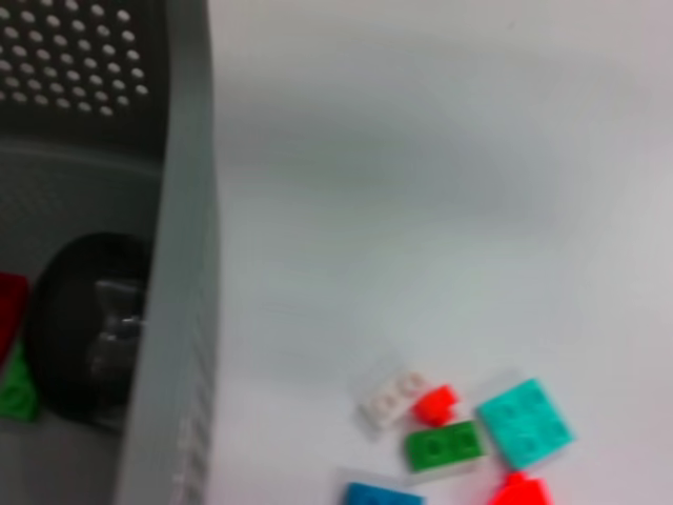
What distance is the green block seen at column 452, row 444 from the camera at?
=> approx. 26.9 cm
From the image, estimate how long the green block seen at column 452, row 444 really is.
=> approx. 3.0 cm
